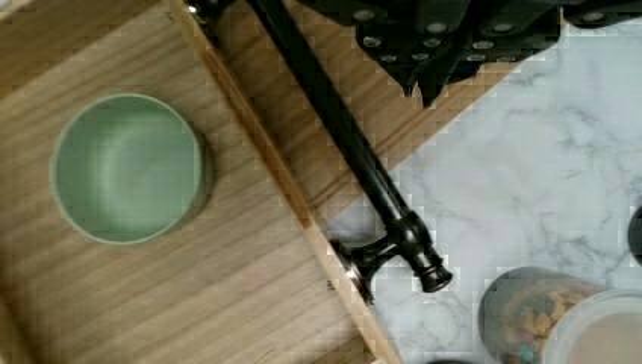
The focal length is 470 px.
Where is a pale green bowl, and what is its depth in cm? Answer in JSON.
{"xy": [129, 166], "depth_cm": 39.2}
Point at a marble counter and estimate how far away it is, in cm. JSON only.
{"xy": [545, 175], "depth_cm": 41.8}
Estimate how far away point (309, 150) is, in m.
0.41
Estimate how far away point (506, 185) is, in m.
0.42
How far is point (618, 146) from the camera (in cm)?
41.5
